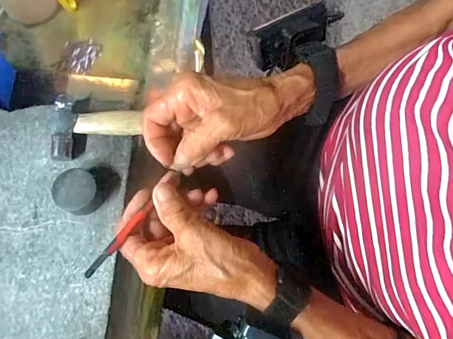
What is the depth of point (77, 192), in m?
0.303
